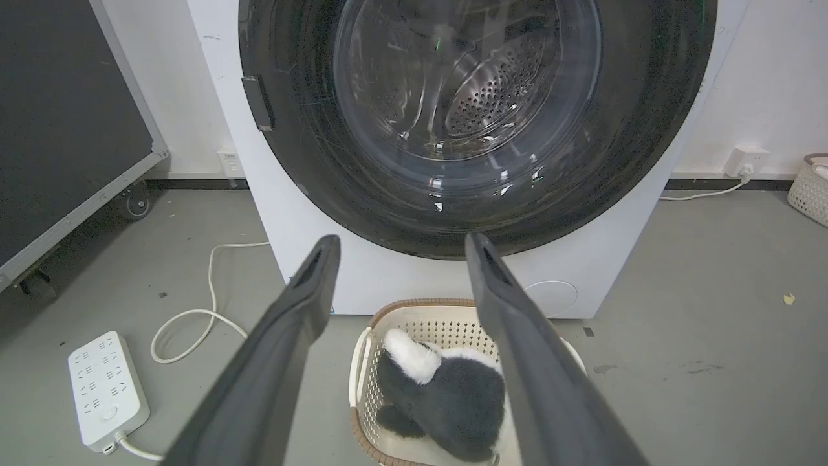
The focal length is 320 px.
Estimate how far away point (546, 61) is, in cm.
38.4
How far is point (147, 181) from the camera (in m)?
1.141
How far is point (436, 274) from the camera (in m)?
0.564
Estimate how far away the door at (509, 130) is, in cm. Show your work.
True size ≈ 48.0 cm
Endpoints: (260, 130), (678, 130)
Size in pixels = 678 - 260 = 418 px
Distance from the camera = focal length · true size / size in pixels = 320 · 48.0 / 418 = 36.7 cm
